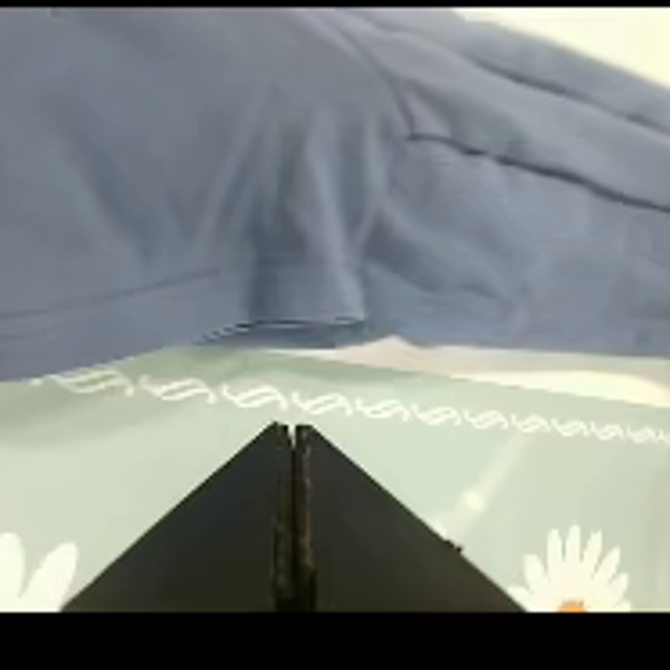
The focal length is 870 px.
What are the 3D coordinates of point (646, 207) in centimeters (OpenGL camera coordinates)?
(18.1, 7.4, -50.7)

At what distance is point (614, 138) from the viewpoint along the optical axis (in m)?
0.484

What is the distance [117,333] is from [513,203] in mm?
221

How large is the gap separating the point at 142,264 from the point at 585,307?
0.264 m

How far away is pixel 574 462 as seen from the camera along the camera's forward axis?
47.3 centimetres

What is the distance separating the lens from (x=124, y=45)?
0.300 metres

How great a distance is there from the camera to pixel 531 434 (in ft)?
1.474

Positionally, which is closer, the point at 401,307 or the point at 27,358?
the point at 27,358

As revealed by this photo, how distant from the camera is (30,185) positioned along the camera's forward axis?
28.2cm

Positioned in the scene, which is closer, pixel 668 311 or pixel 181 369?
pixel 181 369

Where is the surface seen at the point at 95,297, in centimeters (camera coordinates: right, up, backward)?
(-8.3, 1.3, -29.7)

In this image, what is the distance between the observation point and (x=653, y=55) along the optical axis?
50.6 centimetres

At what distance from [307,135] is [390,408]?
12.5cm

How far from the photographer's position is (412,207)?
39.0 cm

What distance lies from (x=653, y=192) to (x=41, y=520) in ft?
1.281

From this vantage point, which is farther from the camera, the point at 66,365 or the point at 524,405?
the point at 524,405

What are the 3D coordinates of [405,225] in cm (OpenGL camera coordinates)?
(3.1, 4.9, -38.8)

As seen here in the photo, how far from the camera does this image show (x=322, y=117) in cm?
35.6

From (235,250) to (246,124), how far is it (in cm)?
4.9

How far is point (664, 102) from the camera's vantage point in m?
0.514

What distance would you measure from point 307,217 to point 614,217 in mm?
215
